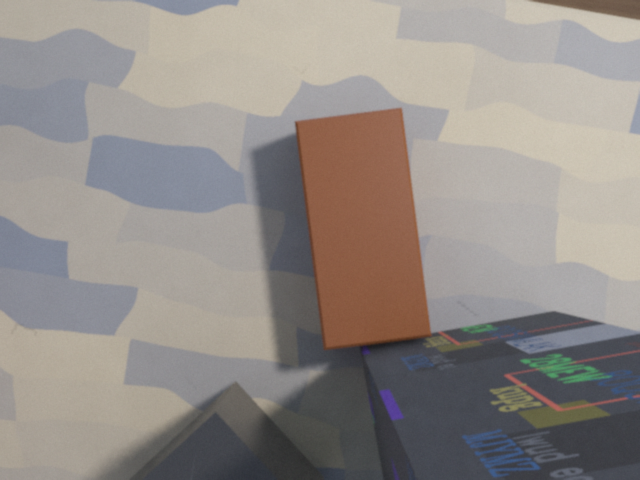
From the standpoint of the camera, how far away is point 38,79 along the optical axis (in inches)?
11.38

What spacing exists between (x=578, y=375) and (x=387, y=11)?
6.15 inches

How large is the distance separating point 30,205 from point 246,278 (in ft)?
0.234

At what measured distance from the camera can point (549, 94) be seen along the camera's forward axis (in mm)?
289

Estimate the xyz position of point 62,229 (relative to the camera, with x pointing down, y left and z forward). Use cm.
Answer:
(-0.3, 8.0, 28.8)

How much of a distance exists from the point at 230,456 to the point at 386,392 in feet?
0.196

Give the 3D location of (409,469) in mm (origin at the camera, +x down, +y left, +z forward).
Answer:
(33, -13, 132)

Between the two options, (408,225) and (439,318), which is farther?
(439,318)

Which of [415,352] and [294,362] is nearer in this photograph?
[415,352]

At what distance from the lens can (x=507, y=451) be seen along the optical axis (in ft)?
0.404

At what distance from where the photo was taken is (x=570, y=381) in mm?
165

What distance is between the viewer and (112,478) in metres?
0.287

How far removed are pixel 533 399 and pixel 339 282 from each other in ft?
0.371

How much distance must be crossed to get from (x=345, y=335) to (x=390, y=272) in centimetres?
2.2

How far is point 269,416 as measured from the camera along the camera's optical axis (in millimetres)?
287

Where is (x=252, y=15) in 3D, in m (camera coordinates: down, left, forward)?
(-0.070, 0.021, 0.289)

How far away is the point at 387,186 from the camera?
0.864ft

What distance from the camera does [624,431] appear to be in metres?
0.123

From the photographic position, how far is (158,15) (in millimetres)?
289

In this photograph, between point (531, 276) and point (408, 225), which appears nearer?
point (408, 225)

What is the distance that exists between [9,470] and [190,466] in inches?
3.40
